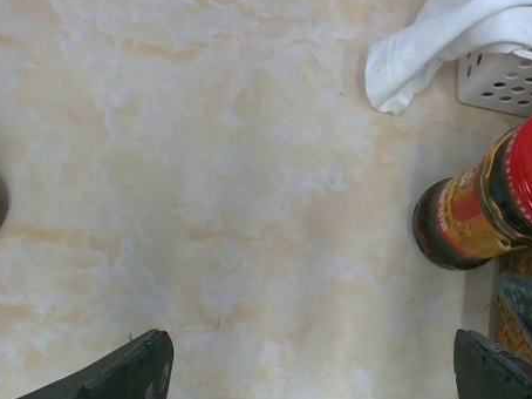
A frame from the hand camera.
Along the approach vector, what's the offset from the TCP to the white basket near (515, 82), in m? Digits only.
0.248
Work out how far left or right the white basket is from the claw. Answer in m. Digits only. Count right as positive.
+0.142
